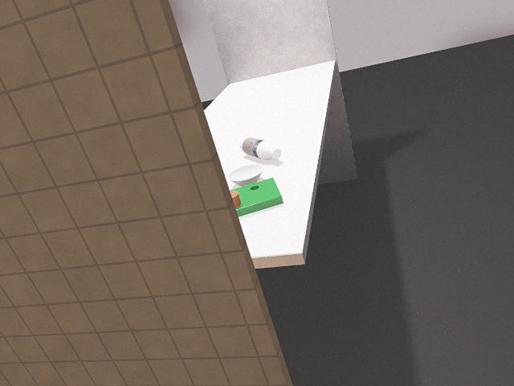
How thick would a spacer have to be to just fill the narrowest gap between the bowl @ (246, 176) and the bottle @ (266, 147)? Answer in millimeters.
65

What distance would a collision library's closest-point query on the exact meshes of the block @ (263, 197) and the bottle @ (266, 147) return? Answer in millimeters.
130

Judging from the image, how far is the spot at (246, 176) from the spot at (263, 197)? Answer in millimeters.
186

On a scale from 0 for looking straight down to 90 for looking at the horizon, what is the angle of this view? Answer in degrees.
65

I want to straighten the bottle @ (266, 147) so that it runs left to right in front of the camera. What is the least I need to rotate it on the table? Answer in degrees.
56

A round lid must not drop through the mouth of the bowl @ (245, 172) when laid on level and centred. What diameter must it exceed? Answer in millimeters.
96

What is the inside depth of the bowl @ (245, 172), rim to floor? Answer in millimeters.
27

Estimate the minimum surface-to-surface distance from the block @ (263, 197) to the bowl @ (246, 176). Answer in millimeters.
12

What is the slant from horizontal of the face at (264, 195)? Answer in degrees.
0

